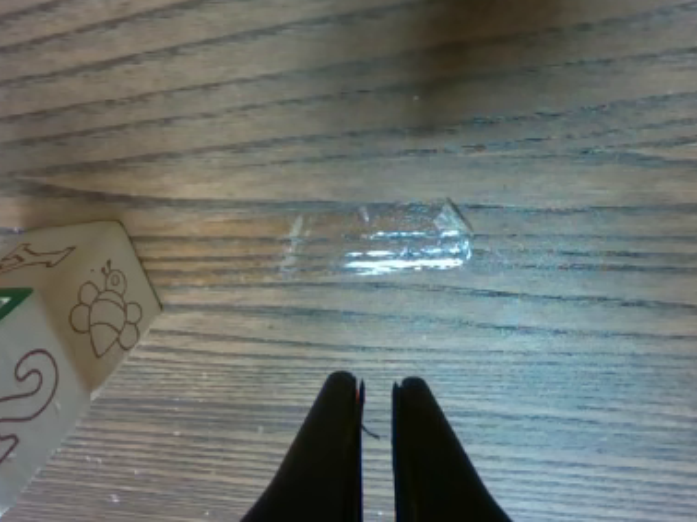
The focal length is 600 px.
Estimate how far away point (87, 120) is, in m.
0.133
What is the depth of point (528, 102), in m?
0.115
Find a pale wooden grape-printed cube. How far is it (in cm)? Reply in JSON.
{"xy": [74, 262], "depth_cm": 12.9}
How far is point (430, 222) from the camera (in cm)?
13.0
